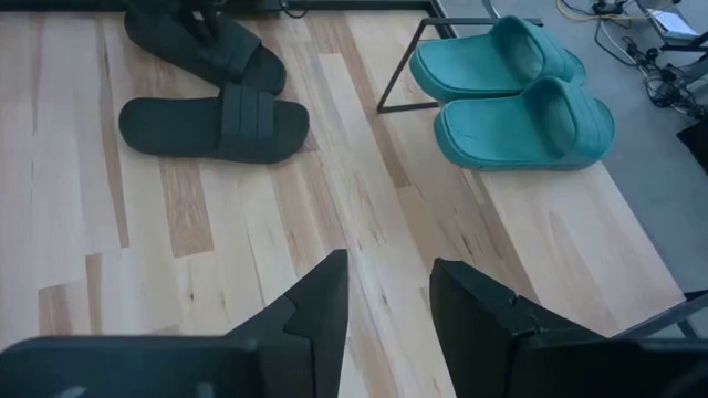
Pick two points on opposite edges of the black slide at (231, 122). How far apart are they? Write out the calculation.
True span ~ 23.5 cm
Edges: (121, 113), (307, 129)
Apparent span = sqrt((307 - 121)**2 + (129 - 113)**2) = 187 px
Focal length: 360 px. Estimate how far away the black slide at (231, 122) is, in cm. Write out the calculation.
Distance from the camera = focal length * true span / apparent span = 360 * 23.5 / 187 = 45.2 cm
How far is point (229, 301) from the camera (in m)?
0.421
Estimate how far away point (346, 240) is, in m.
0.493
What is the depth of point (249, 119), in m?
0.467
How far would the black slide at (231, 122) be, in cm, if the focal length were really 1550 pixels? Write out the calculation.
Distance from the camera = focal length * true span / apparent span = 1550 * 23.5 / 187 = 194.8 cm
